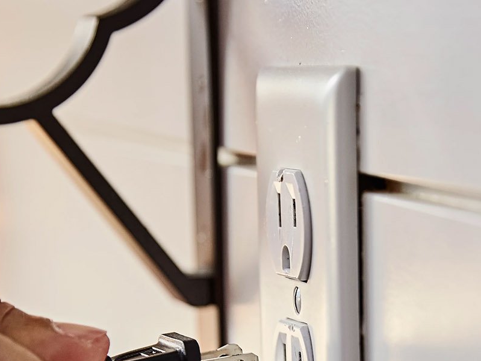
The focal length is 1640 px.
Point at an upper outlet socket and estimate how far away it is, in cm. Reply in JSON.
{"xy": [289, 223], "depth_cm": 41.4}
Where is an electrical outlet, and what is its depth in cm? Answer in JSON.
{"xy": [313, 295], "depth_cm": 40.7}
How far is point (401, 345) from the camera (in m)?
0.384
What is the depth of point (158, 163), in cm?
52.8
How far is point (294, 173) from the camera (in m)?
0.407
